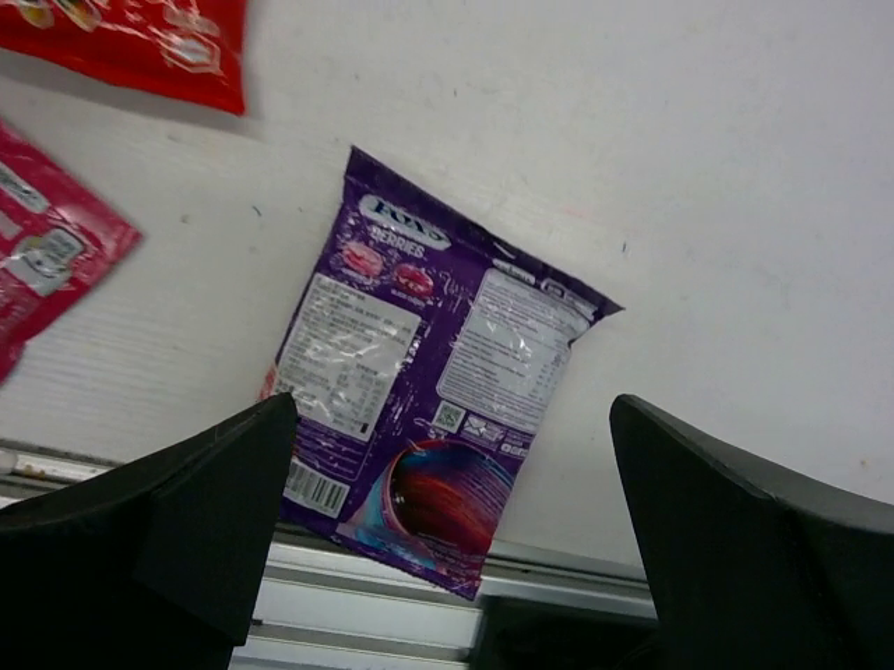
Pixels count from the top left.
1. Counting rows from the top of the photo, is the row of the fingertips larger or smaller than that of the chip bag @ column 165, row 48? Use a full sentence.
The row number is larger for the fingertips.
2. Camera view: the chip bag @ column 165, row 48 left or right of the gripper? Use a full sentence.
To grasp the chip bag @ column 165, row 48, the jaws have to slide left.
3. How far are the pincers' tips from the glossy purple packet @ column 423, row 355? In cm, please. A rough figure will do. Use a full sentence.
The glossy purple packet @ column 423, row 355 is located 9 cm from the end effector's fingertips.
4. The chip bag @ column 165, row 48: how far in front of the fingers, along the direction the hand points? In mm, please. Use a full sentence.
In the pointing direction, the distance still to close between the jaws and the chip bag @ column 165, row 48 is 144 mm.
